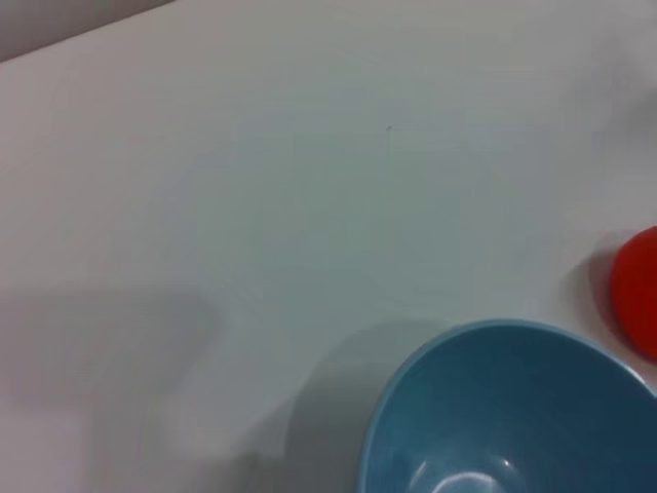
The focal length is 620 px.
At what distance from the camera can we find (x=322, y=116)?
1.271ft

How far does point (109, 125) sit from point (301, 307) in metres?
0.148

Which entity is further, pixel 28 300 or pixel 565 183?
pixel 565 183

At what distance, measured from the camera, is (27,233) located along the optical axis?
0.311 meters

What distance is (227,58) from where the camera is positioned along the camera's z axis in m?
0.392

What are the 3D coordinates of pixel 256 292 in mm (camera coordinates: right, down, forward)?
(-34, 22, 323)

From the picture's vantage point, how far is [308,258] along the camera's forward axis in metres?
0.339

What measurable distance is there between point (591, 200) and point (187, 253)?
25.7cm

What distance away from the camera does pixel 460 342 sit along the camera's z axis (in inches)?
10.48

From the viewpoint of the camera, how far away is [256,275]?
1.074 feet

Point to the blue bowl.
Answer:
(513, 412)

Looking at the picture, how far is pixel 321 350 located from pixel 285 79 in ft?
0.584

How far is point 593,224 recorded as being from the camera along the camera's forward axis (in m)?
0.395

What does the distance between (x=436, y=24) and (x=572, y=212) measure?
166 millimetres

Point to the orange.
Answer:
(639,291)

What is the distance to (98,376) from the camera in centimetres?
28.7

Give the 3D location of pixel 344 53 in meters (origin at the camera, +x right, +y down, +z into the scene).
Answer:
(0.015, -0.130, 0.416)
